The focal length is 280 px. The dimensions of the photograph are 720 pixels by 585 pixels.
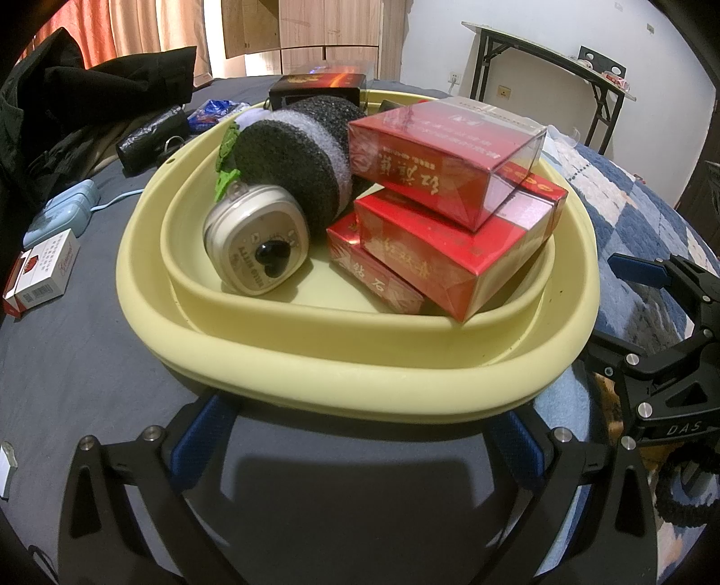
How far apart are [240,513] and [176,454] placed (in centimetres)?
4.2

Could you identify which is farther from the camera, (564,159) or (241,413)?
(564,159)

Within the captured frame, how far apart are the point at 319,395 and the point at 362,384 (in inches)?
0.41

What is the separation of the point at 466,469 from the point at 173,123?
1.360ft

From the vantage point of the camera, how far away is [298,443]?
99 millimetres

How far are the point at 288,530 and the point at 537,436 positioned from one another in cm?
9.7

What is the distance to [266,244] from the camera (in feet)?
0.332

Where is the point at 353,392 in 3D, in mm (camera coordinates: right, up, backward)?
(-2, -22, -62)

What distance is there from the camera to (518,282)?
0.360ft

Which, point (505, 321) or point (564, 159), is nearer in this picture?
point (505, 321)

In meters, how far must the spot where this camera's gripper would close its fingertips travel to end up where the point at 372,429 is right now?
0.033

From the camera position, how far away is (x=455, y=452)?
9.8cm

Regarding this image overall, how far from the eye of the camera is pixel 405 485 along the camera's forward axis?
0.090 meters

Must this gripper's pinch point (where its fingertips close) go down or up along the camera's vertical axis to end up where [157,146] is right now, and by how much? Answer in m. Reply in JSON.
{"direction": "up", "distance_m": 0.210}

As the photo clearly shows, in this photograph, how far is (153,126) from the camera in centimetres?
21.5

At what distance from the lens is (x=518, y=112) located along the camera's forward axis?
1.346 meters

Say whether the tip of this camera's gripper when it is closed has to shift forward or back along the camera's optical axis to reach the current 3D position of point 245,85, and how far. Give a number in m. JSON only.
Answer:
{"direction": "forward", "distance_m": 0.269}

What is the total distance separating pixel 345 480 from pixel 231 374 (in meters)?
0.063

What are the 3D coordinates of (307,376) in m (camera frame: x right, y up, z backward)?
(-0.013, -0.019, -0.063)

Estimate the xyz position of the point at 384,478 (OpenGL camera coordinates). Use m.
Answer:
(0.009, -0.070, -0.092)

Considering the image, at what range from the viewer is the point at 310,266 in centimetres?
13.2

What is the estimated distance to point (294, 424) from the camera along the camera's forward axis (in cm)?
10.2

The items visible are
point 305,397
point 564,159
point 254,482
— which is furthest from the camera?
point 564,159

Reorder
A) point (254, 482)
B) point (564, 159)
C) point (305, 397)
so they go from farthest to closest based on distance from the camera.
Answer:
1. point (564, 159)
2. point (254, 482)
3. point (305, 397)

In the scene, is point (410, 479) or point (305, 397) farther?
point (410, 479)

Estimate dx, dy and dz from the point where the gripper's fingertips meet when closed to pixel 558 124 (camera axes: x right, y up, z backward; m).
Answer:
(1.322, 1.187, -1.109)
